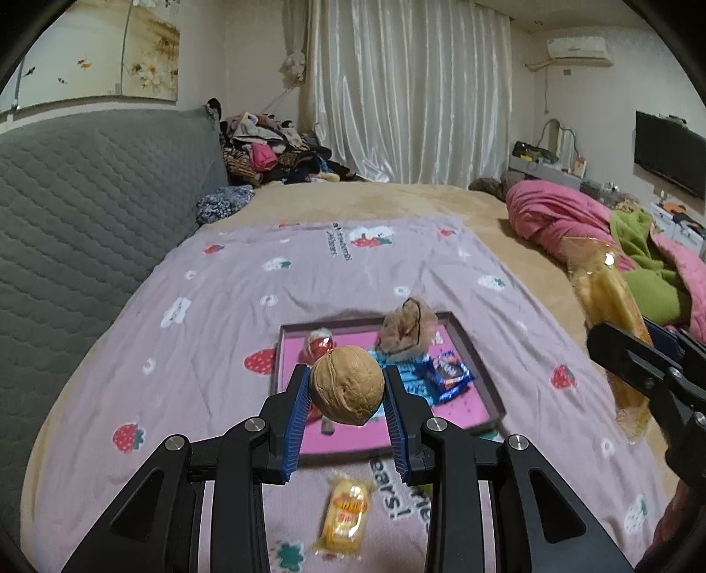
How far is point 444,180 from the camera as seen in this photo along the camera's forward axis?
253.3 cm

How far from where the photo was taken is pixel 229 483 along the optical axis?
0.176ft

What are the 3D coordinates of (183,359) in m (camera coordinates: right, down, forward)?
(-0.288, 0.101, 0.406)

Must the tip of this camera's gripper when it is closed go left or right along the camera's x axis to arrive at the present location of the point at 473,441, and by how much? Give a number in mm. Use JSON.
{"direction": "right", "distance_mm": 40}

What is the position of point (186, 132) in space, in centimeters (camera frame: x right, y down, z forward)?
(-78.1, -81.9, 95.0)

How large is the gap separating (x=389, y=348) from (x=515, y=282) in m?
0.411

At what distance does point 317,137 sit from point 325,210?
1551 mm

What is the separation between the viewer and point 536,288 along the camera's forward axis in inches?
23.32

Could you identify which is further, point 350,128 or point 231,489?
point 350,128

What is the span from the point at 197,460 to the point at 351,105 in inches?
103.51

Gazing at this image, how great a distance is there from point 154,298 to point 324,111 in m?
2.288

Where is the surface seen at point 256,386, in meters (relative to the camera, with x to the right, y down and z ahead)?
(-0.139, 0.128, 0.382)

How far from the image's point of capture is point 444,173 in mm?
2484

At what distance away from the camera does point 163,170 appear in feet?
2.584

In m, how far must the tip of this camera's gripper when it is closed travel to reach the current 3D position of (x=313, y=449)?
0.235

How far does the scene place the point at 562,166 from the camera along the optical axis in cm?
212.2

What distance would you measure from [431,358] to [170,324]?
1.631 feet

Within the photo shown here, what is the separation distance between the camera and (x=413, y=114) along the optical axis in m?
2.106

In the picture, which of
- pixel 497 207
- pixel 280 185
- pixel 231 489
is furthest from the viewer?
pixel 280 185

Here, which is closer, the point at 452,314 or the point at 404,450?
the point at 404,450

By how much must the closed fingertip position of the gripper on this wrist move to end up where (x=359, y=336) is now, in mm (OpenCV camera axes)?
(20, 24, 340)

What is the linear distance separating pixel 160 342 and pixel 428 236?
30.28 inches

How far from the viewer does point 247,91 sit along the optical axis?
6.085 feet

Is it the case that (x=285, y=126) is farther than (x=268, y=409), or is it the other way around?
(x=285, y=126)

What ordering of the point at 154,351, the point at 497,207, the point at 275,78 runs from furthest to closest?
1. the point at 275,78
2. the point at 497,207
3. the point at 154,351

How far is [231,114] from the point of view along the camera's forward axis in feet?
6.391

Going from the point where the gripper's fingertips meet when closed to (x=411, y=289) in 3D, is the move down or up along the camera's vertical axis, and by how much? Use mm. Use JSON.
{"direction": "up", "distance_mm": 60}
